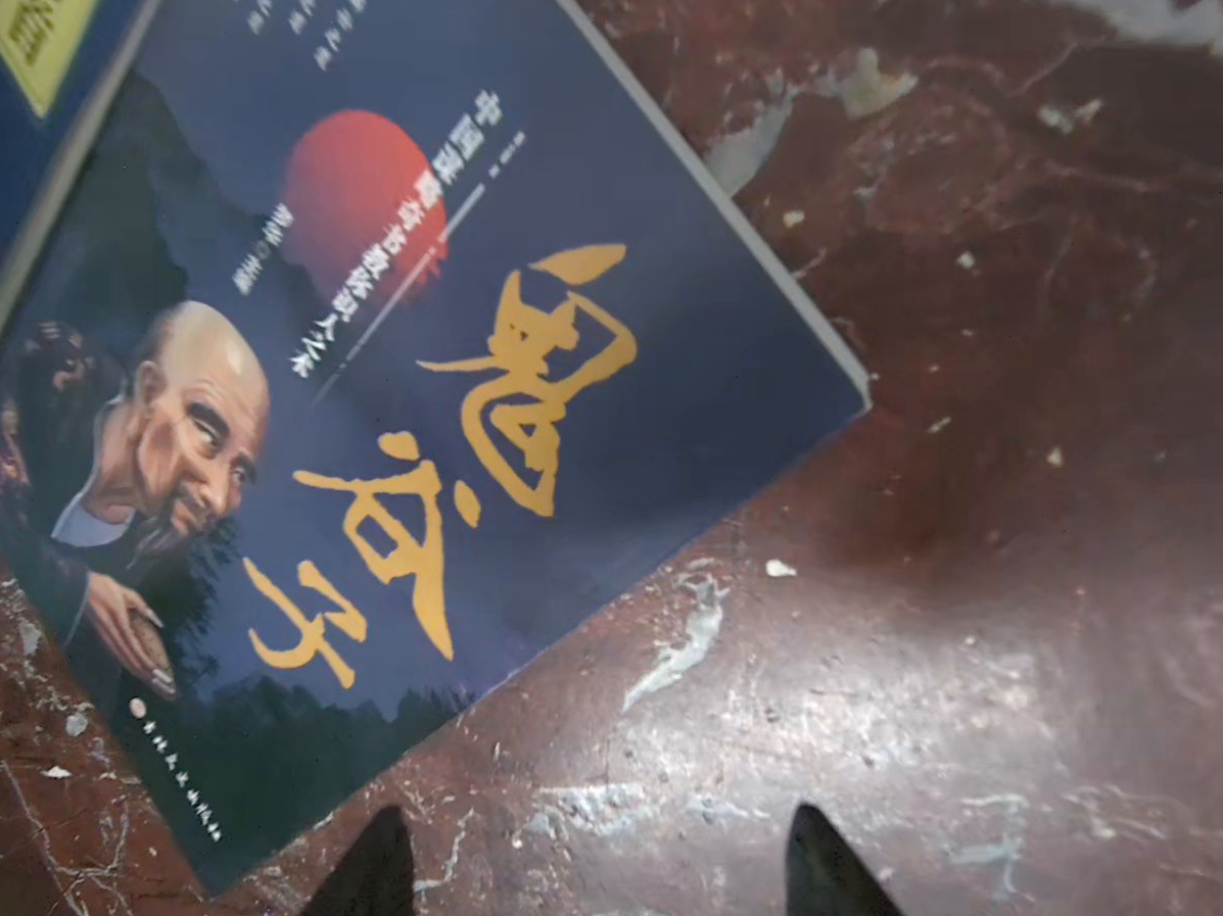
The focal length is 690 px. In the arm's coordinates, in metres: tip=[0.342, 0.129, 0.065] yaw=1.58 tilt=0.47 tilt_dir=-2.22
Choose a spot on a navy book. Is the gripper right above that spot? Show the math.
Navy book: at (409, 353)
Going straight down, the gripper lands at: (689, 666)
Gap right in the picture ≈ -0.051 m
Gap up in the picture ≈ 0.059 m
Picture right, in the arm's axes = (cos(yaw), sin(yaw)) = (cos(1.58), sin(1.58)) = (-0.009, 1.000)
Picture up, in the arm's axes = (-sin(yaw), cos(yaw)) = (-1.000, -0.009)
Move = gap right * picture right + gap up * picture up = -0.051 * (-0.009, 1.000) + 0.059 * (-1.000, -0.009) = (-0.059, -0.052) m
New position = tip + move = (0.342, 0.129) + (-0.059, -0.052) = (0.283, 0.077) m
Distance to move = sqrt((-0.059)^2 + (-0.052)^2) = 0.079 m
Lined up (within 0.02 m)? 0.079 >= 0.02, so no
